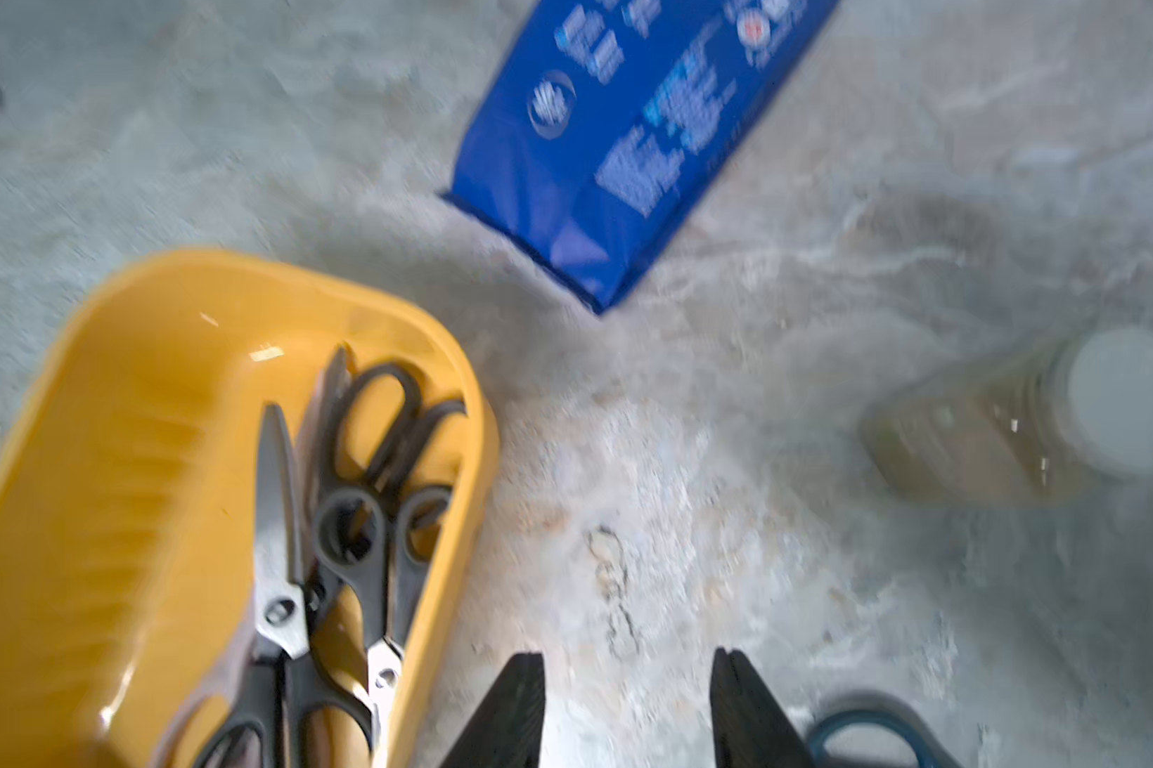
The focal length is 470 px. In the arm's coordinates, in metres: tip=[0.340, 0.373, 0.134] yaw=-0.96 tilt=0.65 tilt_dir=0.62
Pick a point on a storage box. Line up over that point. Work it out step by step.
Storage box: at (76, 465)
Spot straight below the gripper: (615, 580)
Offset right in the image ≈ -0.208 m
Offset up in the image ≈ 0.043 m
Image right, in the arm's axes = (cos(yaw), sin(yaw)) = (cos(-0.96), sin(-0.96)) = (0.574, -0.819)
Image up, in the arm's axes = (-sin(yaw), cos(yaw)) = (0.819, 0.574)
Move = offset right × image right + offset up × image up = -0.208 × (0.574, -0.819) + 0.043 × (0.819, 0.574) = (-0.084, 0.195) m
Goal = tip + move = (0.340, 0.373) + (-0.084, 0.195) = (0.256, 0.568) m
Distance to move = √((-0.084)² + 0.195²) = 0.212 m
Lined up already (within 0.02 m)? 0.212 ≥ 0.02, so no
